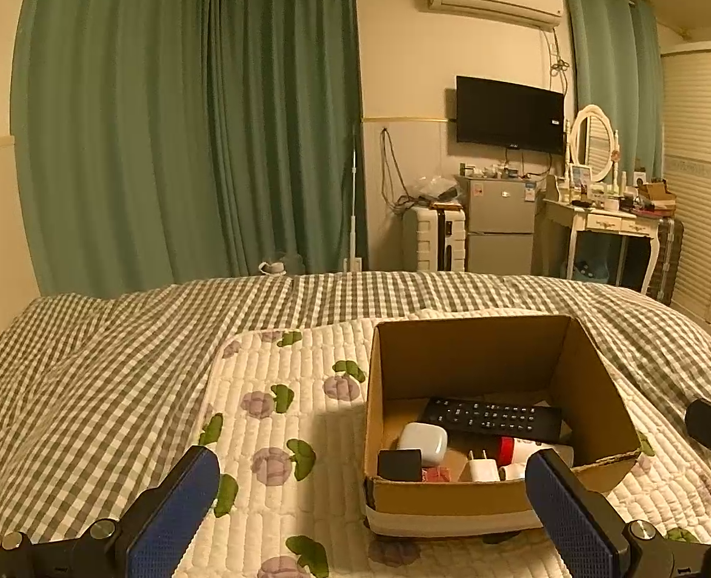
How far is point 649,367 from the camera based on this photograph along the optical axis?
1.281ft

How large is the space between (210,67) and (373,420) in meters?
2.407

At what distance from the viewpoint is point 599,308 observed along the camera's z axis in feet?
1.874

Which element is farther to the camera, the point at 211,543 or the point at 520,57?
the point at 520,57

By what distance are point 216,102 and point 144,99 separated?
79.5 cm

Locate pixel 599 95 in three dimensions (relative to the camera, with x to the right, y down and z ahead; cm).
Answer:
(159.3, -138.7, 187.8)

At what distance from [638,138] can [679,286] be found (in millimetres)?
1083

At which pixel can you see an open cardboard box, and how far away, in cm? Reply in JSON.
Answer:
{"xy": [477, 500], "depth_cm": 21.4}

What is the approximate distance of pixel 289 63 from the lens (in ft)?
6.569

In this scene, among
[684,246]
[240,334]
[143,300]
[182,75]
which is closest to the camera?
[240,334]

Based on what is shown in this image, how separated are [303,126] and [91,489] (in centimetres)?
223.8

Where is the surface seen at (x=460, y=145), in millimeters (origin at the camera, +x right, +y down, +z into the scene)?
(629, -895, 2114)

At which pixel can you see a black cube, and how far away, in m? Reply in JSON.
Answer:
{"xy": [398, 463], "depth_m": 0.287}

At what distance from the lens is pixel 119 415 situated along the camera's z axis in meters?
0.317

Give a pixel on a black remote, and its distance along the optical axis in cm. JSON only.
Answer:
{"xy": [491, 417], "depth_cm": 34.3}

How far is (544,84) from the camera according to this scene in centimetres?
194.8

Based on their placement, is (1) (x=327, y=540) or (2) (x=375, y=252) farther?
(2) (x=375, y=252)

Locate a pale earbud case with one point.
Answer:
[423,442]

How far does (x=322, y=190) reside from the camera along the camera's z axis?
2.295m

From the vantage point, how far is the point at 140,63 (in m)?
1.190

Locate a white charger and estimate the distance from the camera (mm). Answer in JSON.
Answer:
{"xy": [484, 468], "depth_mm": 271}

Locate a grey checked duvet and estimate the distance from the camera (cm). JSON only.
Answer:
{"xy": [82, 366], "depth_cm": 40.1}

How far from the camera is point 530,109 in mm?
1963
